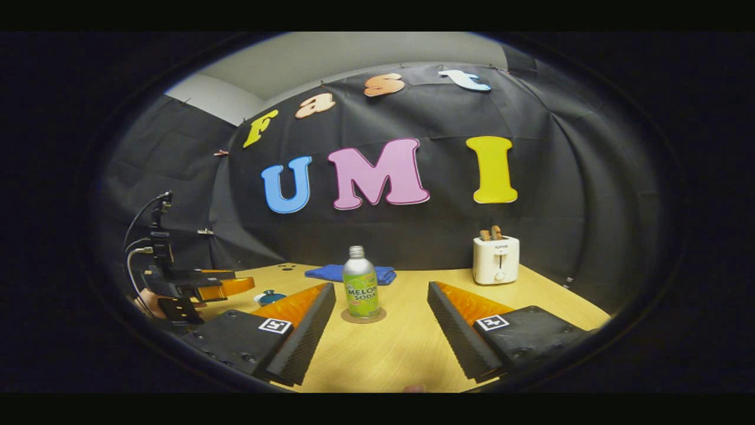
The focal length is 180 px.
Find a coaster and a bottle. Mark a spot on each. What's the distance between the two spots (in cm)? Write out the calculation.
Coaster: at (364, 320), depth ≈ 30.9 cm
Bottle: at (360, 290), depth ≈ 31.5 cm
Difference in the image plane ≈ 7.9 cm
Depth difference = 31.5 − 30.9 = 0.6 cm
Distance = √(difference in the image plane² + depth difference²) = √(7.9² + 0.6²) = 7.9 cm
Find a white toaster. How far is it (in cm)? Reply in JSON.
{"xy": [496, 260], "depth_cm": 40.4}
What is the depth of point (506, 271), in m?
0.39
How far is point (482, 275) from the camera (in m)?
0.43
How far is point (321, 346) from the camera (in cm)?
21.6
